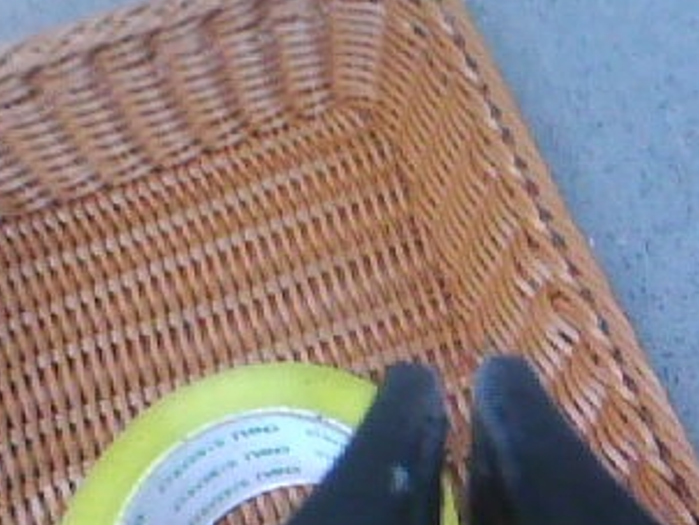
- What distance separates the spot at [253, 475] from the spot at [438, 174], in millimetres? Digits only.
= 125
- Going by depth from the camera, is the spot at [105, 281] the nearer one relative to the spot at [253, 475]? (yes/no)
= No
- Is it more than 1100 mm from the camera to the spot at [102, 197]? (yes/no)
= No
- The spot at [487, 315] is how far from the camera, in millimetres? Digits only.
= 384
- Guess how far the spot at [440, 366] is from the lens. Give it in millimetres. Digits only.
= 392
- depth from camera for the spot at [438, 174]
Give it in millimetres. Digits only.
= 411
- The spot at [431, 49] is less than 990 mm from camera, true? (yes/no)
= Yes
